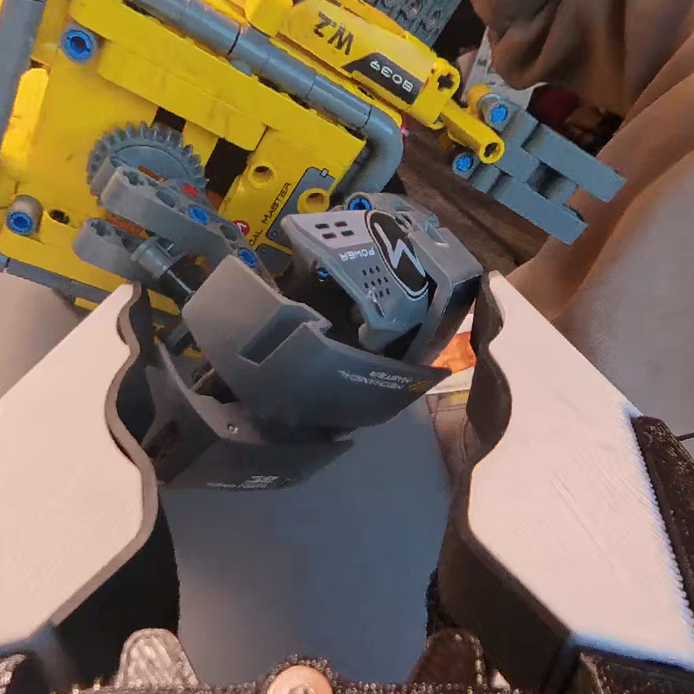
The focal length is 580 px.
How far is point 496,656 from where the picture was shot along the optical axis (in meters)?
0.07

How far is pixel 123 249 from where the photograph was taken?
0.13 meters

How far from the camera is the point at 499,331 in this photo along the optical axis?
115 mm

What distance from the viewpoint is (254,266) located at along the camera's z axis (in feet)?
0.43

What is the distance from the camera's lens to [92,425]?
8.7 centimetres

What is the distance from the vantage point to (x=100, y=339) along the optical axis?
10.6cm

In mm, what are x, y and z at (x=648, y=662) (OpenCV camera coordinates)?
(31, 32, 62)

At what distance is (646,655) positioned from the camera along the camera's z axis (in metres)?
0.06

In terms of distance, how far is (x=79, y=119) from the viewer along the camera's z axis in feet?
0.42

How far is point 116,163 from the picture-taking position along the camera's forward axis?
13.0 centimetres

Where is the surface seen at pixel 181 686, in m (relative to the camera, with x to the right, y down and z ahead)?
(-0.016, 0.033, 0.056)
